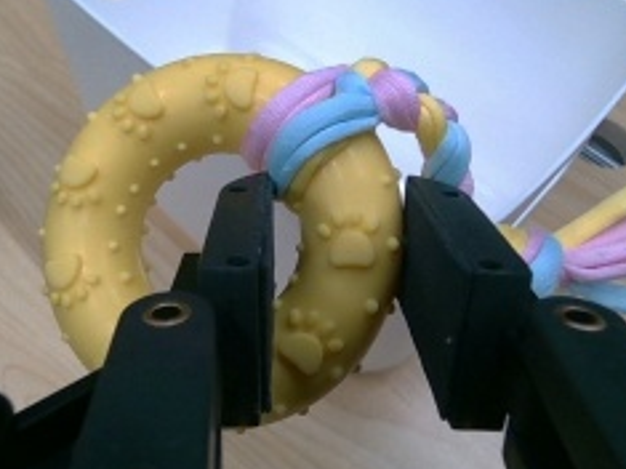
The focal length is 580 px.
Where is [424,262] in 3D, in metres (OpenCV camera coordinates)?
(0.017, 0.004, 0.090)

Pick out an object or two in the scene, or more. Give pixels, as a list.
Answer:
- yellow rubber ring toy (129,171)

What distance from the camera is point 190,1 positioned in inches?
14.49

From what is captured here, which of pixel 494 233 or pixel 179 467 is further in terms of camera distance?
pixel 494 233

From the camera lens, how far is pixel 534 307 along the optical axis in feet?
0.242

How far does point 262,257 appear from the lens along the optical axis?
0.257 ft

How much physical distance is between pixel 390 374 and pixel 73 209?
0.776 ft

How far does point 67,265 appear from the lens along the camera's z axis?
0.098 metres

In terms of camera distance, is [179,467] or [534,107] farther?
[534,107]

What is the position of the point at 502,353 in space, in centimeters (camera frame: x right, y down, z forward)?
(2.5, 1.6, 7.8)

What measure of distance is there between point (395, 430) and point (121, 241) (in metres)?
0.225

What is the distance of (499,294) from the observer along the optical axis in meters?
0.074

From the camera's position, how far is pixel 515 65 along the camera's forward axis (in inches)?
12.27

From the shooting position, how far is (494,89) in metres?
0.329

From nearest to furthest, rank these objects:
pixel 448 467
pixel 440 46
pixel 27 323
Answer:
pixel 448 467 → pixel 27 323 → pixel 440 46

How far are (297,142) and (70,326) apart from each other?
0.163 ft

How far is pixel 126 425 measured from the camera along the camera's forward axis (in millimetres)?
54

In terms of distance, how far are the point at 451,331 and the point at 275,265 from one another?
17.7cm
